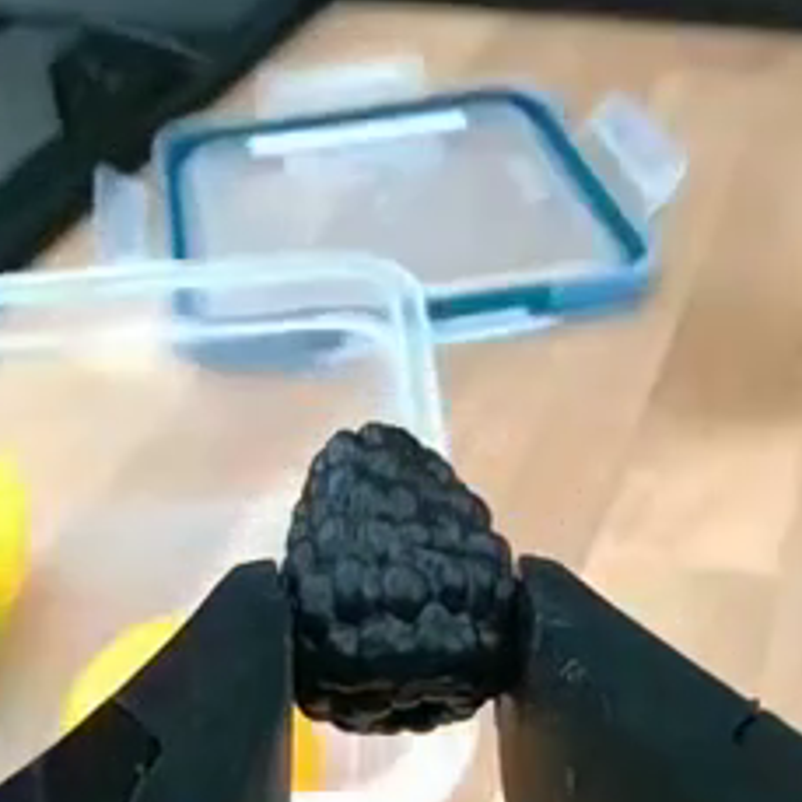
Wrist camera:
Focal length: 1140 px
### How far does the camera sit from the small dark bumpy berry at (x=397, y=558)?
9.9 centimetres

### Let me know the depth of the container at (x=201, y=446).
34.9 centimetres

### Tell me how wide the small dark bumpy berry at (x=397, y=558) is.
2.0 centimetres

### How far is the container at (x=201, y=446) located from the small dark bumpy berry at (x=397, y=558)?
25.3 centimetres

